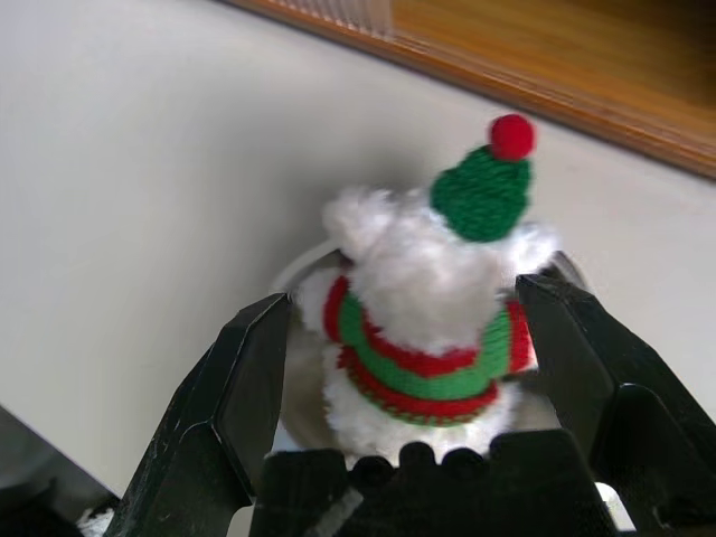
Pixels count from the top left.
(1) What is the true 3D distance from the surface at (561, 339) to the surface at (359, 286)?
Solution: 7.5 centimeters
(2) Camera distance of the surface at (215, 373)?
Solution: 7.4 centimeters
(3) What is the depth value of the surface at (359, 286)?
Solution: 14.8 centimeters
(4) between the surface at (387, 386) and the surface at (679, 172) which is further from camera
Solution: the surface at (679, 172)
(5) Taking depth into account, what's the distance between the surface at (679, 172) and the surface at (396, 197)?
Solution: 16.0 centimeters
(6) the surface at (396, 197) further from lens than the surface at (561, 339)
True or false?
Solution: true
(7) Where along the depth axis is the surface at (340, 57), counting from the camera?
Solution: 25.6 centimeters
